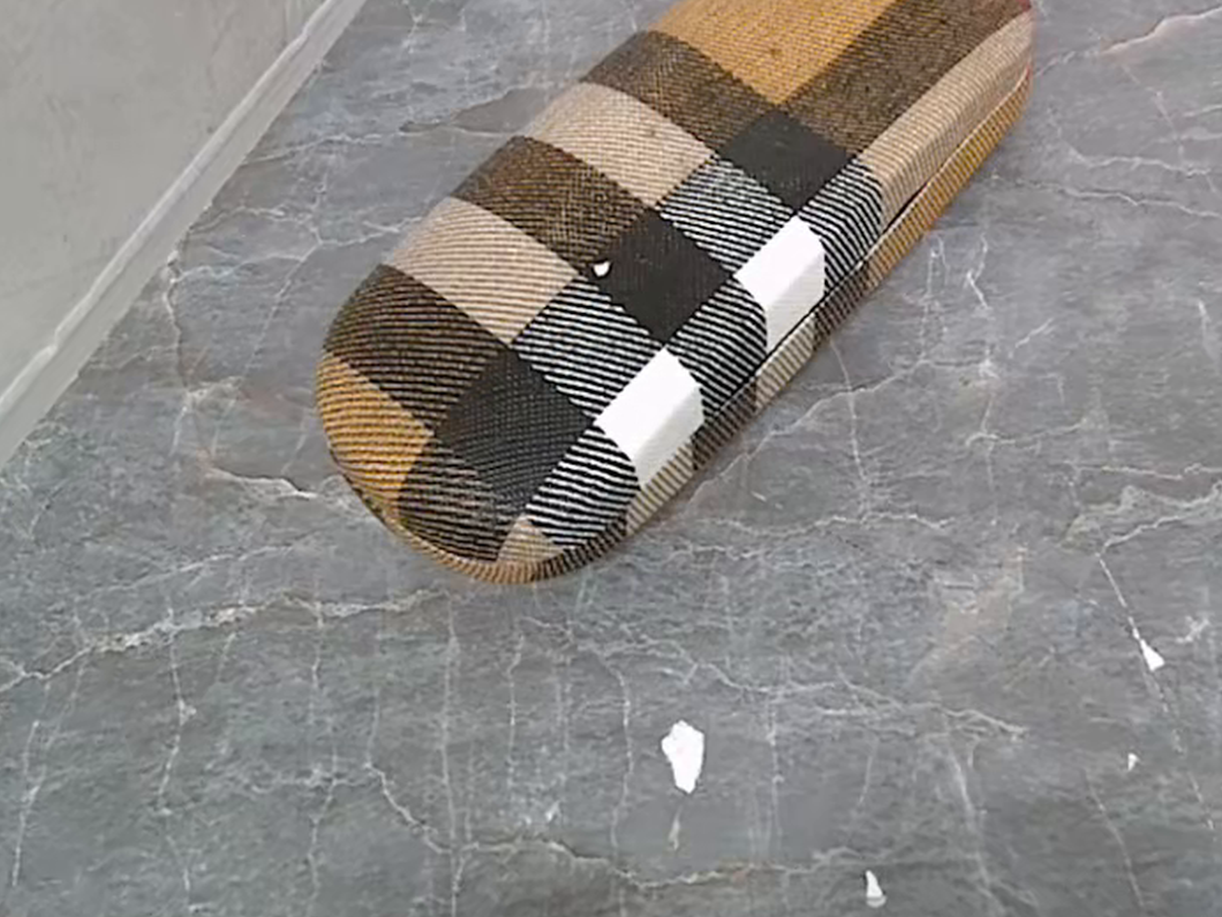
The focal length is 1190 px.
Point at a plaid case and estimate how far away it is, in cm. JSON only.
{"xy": [569, 334], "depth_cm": 18.3}
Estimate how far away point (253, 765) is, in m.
0.186
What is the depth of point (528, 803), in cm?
17.7
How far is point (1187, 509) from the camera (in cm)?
19.3
